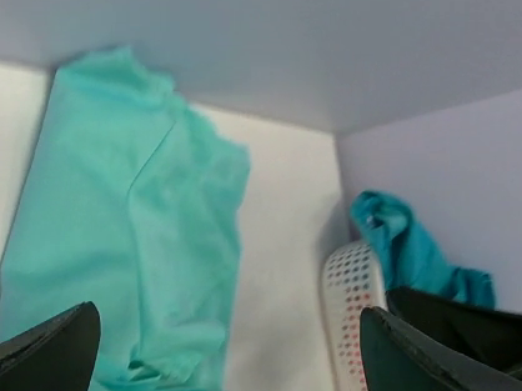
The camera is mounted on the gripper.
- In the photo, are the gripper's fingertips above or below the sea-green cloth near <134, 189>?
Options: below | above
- below
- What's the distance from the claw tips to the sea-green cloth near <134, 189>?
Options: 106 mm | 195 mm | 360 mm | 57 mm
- 195 mm
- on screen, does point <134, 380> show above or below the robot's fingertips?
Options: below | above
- below
